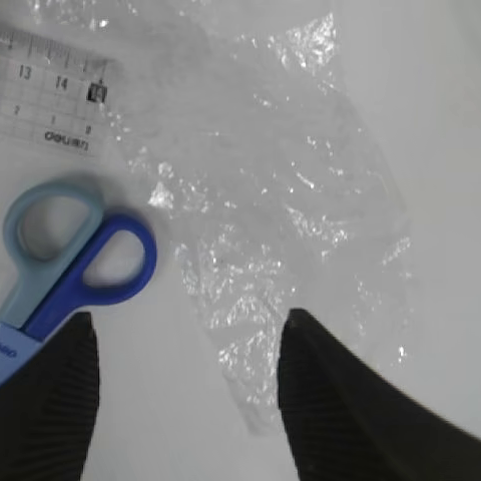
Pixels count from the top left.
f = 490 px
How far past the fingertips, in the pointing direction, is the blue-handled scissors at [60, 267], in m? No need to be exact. 0.05
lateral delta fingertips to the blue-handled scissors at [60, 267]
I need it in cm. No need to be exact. 4 left
